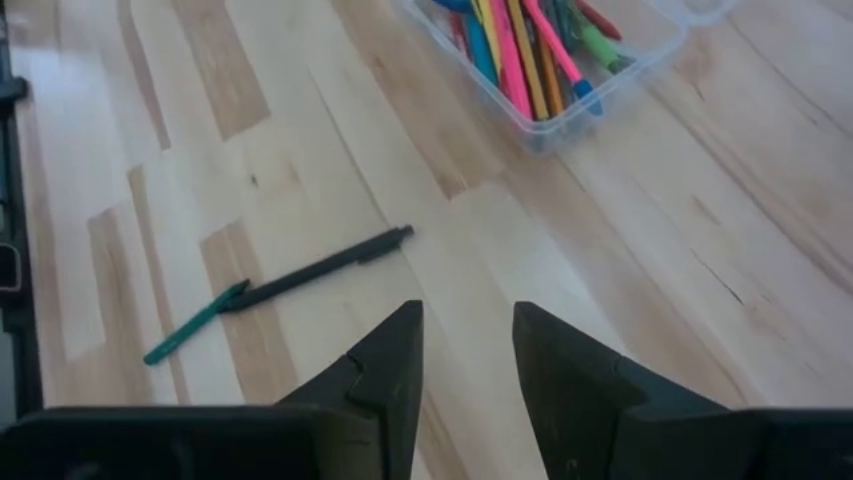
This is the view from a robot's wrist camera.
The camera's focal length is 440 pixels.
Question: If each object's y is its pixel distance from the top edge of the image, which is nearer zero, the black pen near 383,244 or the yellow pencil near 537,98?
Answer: the yellow pencil

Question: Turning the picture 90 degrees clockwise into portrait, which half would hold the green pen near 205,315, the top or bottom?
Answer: top

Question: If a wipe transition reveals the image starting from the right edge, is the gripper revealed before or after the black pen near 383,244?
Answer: before

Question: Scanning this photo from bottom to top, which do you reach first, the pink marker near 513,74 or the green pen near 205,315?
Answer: the green pen

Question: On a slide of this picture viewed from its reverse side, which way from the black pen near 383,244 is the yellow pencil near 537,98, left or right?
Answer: left

